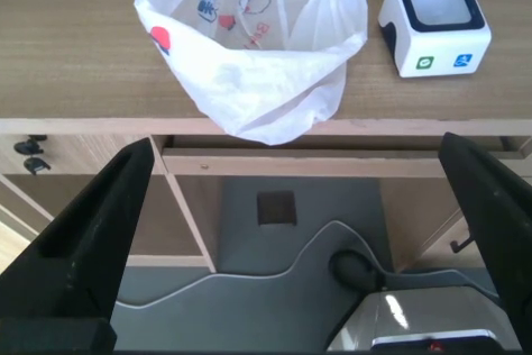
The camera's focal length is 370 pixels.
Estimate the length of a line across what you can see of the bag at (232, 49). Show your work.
Physical size ≈ 22.0 cm
Edge pixels: (161, 49), (358, 49)
Size in pixels = 358 − 161 = 197 px
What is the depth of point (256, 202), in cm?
113.0
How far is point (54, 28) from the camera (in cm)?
49.9
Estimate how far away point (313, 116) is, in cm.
38.7
